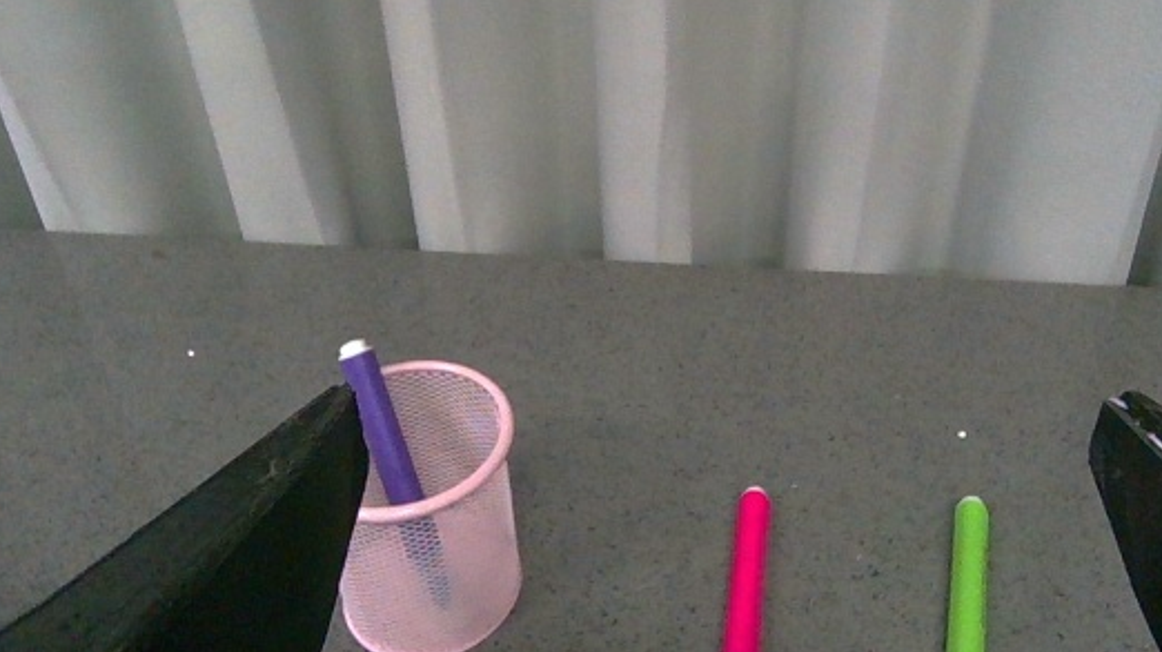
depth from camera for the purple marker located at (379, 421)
About 35.6cm.
